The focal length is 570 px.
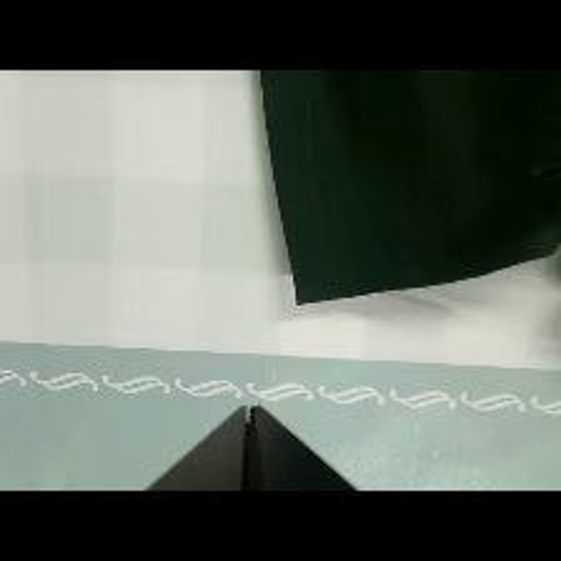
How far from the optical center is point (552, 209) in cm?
27.7

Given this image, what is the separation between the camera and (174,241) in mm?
281

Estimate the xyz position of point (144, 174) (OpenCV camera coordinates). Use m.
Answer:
(-0.047, -0.065, 0.271)

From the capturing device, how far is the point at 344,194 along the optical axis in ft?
0.90

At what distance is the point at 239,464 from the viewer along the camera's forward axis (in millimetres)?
153

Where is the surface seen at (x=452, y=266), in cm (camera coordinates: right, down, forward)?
(10.3, -2.2, 28.4)

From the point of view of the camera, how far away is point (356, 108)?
10.35 inches

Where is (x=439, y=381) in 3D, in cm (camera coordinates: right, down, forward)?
(10.4, 3.7, 30.5)

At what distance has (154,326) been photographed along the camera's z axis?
0.960ft

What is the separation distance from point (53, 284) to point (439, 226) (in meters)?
0.19

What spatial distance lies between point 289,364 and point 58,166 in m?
0.15

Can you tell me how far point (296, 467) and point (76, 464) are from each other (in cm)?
20.4

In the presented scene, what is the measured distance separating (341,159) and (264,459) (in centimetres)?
16.5

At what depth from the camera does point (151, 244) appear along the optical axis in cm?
28.1

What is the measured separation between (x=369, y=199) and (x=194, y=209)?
84mm

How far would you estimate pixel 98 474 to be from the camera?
31.4 cm

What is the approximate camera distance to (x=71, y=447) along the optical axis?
0.31 metres

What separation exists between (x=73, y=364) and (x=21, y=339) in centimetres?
2.9
